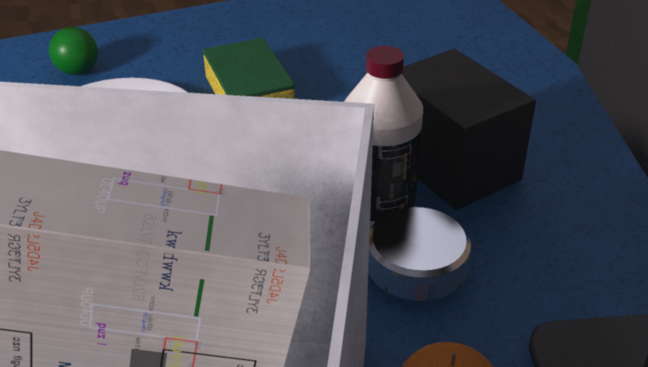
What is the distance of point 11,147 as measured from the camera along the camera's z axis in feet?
1.833

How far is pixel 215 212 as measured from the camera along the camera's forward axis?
434 millimetres

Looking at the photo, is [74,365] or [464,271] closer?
[74,365]

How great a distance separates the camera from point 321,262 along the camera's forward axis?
59.0 centimetres

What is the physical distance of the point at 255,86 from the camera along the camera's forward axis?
872mm

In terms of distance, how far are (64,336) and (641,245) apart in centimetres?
50.5

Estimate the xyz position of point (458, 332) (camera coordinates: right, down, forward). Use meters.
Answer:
(0.104, 0.116, 0.655)

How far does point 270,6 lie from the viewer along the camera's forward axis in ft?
3.592

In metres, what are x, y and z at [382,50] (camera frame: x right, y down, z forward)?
(0.047, -0.107, 0.676)

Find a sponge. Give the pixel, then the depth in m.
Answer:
[247, 70], 0.898 m

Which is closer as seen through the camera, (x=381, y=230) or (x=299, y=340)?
(x=299, y=340)

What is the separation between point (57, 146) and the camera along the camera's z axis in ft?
1.815

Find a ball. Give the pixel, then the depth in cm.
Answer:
[73, 50], 92.7 cm

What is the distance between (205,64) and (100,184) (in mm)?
527

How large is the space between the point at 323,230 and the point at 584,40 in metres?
0.297

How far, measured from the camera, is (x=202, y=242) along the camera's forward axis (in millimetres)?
414

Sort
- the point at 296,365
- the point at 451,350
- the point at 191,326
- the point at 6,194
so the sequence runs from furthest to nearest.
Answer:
1. the point at 296,365
2. the point at 451,350
3. the point at 191,326
4. the point at 6,194

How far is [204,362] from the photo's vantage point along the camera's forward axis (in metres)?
0.455

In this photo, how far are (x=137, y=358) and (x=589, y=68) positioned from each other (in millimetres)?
445
